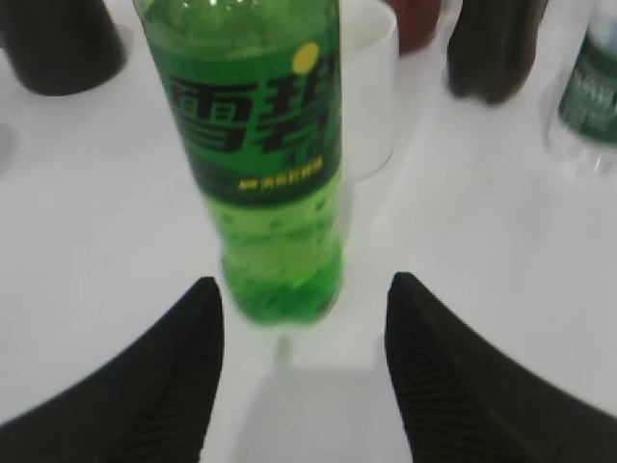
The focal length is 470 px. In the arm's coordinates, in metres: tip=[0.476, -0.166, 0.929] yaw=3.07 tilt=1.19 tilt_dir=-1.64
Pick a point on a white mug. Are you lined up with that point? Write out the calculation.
White mug: at (369, 31)
Going straight down, the gripper lands at: (306, 445)
Offset right in the picture ≈ 0.042 m
Offset up in the picture ≈ 0.210 m
Picture right, in the arm's axes = (cos(yaw), sin(yaw)) = (cos(3.07), sin(3.07)) = (-0.997, 0.072)
Picture up, in the arm's axes = (-sin(yaw), cos(yaw)) = (-0.072, -0.997)
Move = offset right * picture right + offset up * picture up = 0.042 * (-0.997, 0.072) + 0.210 * (-0.072, -0.997) = (-0.057, -0.206) m
Target = tip + move = (0.476, -0.166) + (-0.057, -0.206) = (0.419, -0.372) m
Length of the move = sqrt((-0.057)^2 + (-0.206)^2) = 0.214 m
Lined up (within 0.02 m)? 0.214 >= 0.02, so no
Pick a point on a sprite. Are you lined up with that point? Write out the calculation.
Sprite: at (249, 68)
Going straight down, the gripper lands at: (306, 445)
Offset right in the picture ≈ -0.013 m
Offset up in the picture ≈ 0.048 m
Picture right, in the arm's axes = (cos(yaw), sin(yaw)) = (cos(3.07), sin(3.07)) = (-0.997, 0.072)
Picture up, in the arm's axes = (-sin(yaw), cos(yaw)) = (-0.072, -0.997)
Move = offset right * picture right + offset up * picture up = -0.013 * (-0.997, 0.072) + 0.048 * (-0.072, -0.997) = (0.010, -0.049) m
Target = tip + move = (0.476, -0.166) + (0.010, -0.049) = (0.486, -0.215) m
Length of the move = sqrt(0.010^2 + (-0.049)^2) = 0.050 m
Lined up (within 0.02 m)? 0.050 >= 0.02, so no
